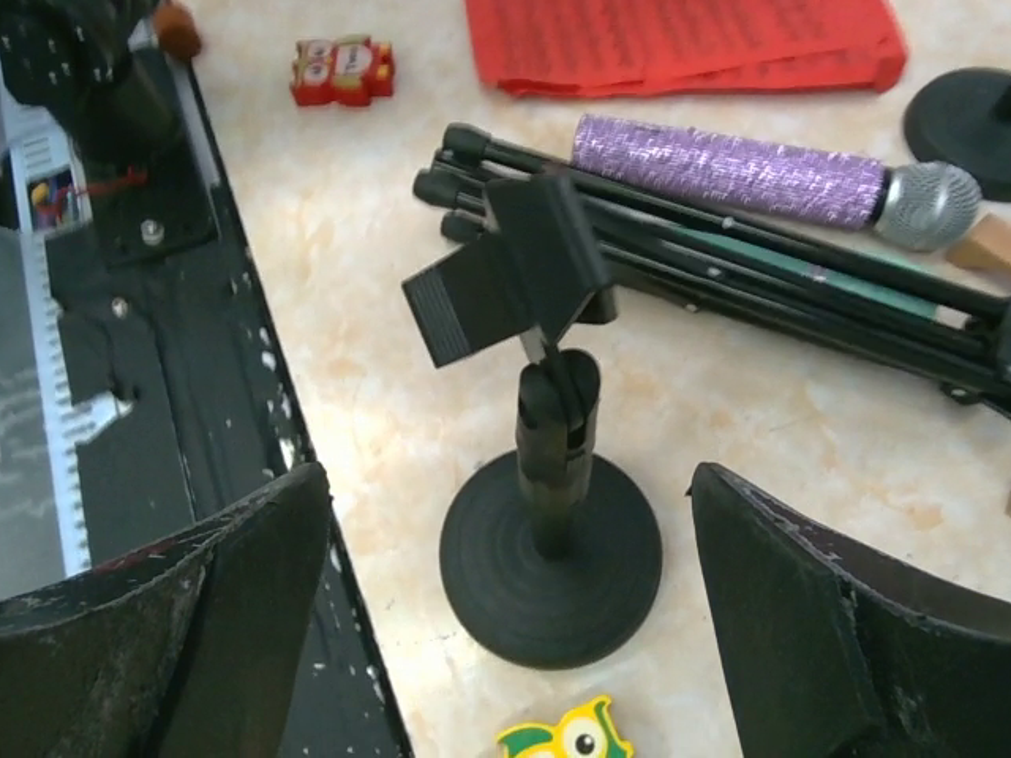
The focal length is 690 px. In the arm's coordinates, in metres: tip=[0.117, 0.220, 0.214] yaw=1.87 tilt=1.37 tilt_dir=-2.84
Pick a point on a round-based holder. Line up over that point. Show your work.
Round-based holder: at (550, 611)
Where the gripper would land: (523, 624)
Gap right in the image: about 0.013 m
Gap up in the image: about 0.005 m
Image right, in the arm's axes = (cos(yaw), sin(yaw)) = (cos(1.87), sin(1.87)) = (-0.295, 0.956)
Image up, in the arm's axes = (-sin(yaw), cos(yaw)) = (-0.956, -0.295)
Move = gap right * image right + gap up * image up = 0.013 * (-0.295, 0.956) + 0.005 * (-0.956, -0.295) = (-0.009, 0.011) m
Target = tip + move = (0.117, 0.220) + (-0.009, 0.011) = (0.108, 0.231) m
Distance to move = sqrt((-0.009)^2 + 0.011^2) = 0.014 m
Lined up already (within 0.02 m)? 0.014 < 0.02, so yes
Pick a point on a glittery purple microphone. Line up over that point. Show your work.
Glittery purple microphone: at (823, 188)
Where the gripper would land: (523, 624)
Gap right in the image: about 0.176 m
Gap up in the image: about 0.238 m
Image right, in the arm's axes = (cos(yaw), sin(yaw)) = (cos(1.87), sin(1.87)) = (-0.295, 0.956)
Image up, in the arm's axes = (-sin(yaw), cos(yaw)) = (-0.956, -0.295)
Move = gap right * image right + gap up * image up = 0.176 * (-0.295, 0.956) + 0.238 * (-0.956, -0.295) = (-0.279, 0.098) m
Target = tip + move = (0.117, 0.220) + (-0.279, 0.098) = (-0.162, 0.318) m
Distance to move = sqrt((-0.279)^2 + 0.098^2) = 0.296 m
Lined up already (within 0.02 m)? 0.296 >= 0.02, so no
